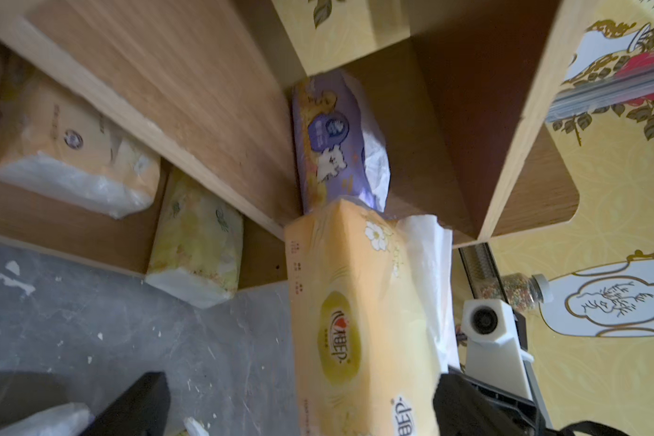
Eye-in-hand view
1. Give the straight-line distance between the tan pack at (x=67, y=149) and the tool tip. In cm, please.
19.5 cm
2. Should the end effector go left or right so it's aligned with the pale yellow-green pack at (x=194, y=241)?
left
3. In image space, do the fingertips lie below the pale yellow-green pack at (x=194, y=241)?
yes
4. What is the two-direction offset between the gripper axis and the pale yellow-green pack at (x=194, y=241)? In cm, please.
9.4 cm left, 6.5 cm down
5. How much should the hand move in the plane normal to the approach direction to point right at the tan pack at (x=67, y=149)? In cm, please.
14.3 cm left, 3.3 cm up
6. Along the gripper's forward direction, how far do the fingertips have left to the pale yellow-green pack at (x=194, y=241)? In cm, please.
18.4 cm
